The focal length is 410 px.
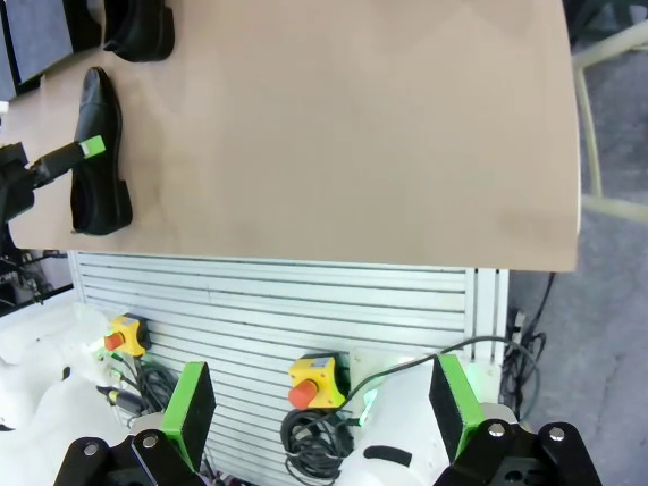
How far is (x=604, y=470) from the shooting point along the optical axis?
3.860ft

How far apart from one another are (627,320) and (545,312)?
11.72 inches

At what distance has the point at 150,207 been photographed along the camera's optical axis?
59.5 centimetres

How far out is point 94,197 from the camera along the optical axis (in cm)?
54.5

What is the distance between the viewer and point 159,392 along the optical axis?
899mm

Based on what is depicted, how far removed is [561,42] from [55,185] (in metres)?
0.87

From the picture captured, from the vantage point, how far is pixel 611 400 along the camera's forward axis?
3.711 feet

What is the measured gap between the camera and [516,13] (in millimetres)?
330

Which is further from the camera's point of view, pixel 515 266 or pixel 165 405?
pixel 165 405

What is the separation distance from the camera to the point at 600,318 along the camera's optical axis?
1.11 metres

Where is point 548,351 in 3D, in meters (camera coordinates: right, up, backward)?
(0.752, -0.358, -1.205)

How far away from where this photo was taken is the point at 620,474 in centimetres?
114.8

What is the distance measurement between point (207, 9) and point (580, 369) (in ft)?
4.72

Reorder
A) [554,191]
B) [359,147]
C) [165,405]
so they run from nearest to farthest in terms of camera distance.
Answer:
[554,191], [359,147], [165,405]

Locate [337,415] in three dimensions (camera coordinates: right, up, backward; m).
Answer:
(0.025, -0.304, -0.689)

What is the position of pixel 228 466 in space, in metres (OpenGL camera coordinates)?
(-0.233, -0.551, -0.899)

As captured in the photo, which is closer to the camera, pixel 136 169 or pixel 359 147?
pixel 359 147

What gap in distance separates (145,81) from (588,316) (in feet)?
4.40

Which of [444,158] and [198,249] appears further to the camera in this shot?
[198,249]

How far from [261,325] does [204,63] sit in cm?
46.0

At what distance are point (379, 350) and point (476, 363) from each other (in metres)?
0.16

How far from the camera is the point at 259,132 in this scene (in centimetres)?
48.4

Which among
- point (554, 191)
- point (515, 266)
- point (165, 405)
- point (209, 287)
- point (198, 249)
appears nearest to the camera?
point (554, 191)
